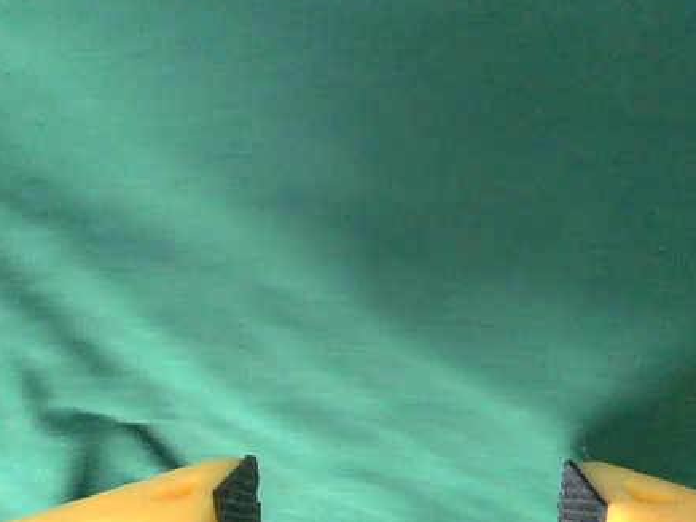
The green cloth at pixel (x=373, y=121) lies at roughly 3.5 inches from the camera.
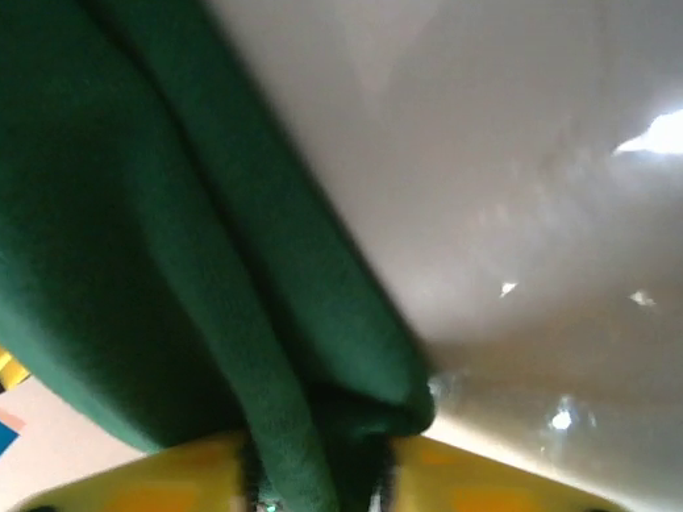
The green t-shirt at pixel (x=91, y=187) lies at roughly 3.0 inches from the camera.
